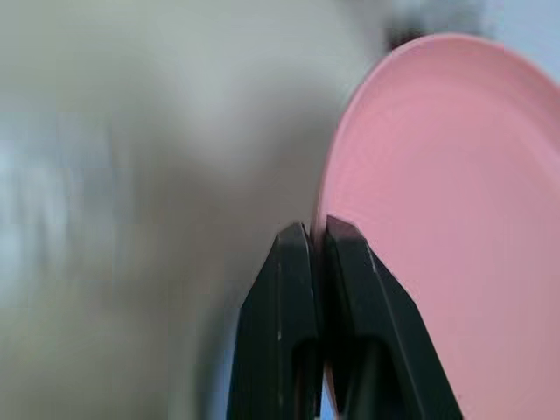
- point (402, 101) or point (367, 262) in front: Point (367, 262)
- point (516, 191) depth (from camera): 18 cm
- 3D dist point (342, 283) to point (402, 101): 10 cm
